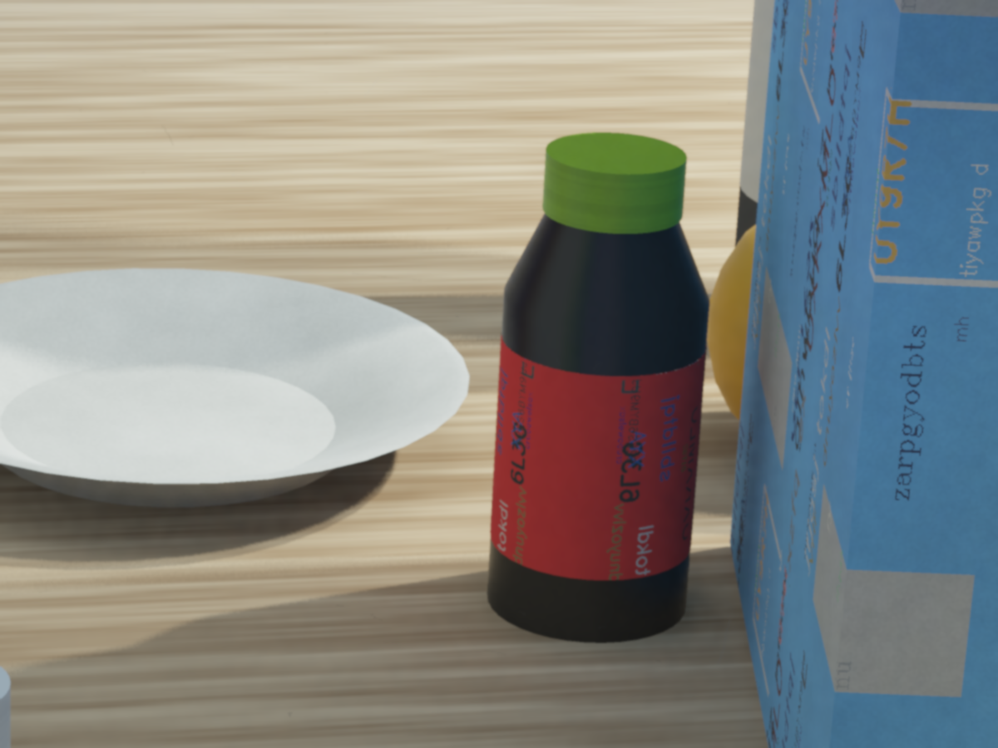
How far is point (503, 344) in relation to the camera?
729 mm

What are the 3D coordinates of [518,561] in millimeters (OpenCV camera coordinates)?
(4, 41, 736)

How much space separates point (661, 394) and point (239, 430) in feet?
0.484

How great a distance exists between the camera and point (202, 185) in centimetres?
102.2

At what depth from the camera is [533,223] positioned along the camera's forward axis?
3.296ft

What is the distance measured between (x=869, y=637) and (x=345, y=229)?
16.69 inches

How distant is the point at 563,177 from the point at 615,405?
0.161 ft

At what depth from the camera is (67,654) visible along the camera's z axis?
0.716m

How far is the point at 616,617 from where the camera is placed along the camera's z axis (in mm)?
734

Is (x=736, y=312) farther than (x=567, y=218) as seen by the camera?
Yes

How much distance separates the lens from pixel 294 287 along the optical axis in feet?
2.908

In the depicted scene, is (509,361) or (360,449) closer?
(509,361)

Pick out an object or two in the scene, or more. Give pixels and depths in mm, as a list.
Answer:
- plate (208, 384): 857 mm

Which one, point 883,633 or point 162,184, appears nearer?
point 883,633

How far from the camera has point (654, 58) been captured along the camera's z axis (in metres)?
1.183

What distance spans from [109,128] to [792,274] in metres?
0.431

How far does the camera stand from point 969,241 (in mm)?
564

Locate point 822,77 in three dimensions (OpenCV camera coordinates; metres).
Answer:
(0.062, -0.057, 0.649)
